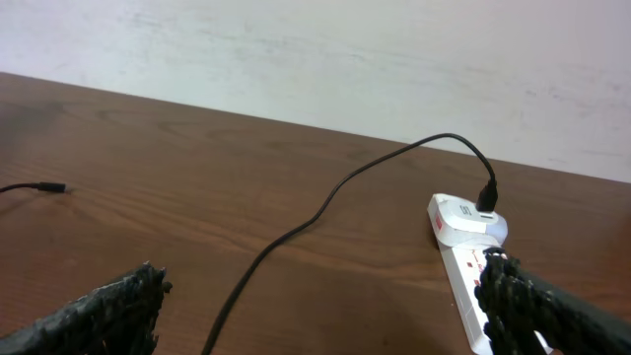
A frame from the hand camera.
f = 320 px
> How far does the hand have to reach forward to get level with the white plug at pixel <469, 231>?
About 7.6in.
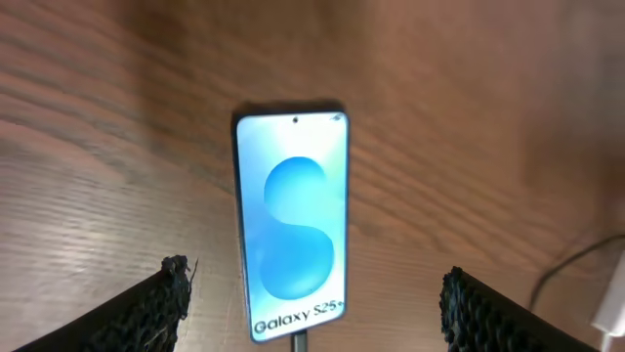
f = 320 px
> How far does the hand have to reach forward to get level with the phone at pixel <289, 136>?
About 4.5in.
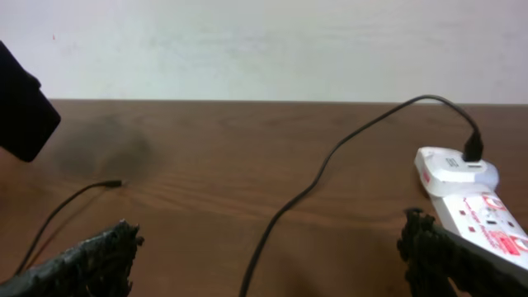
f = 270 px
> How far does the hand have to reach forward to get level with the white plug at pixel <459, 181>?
About 6.8in.
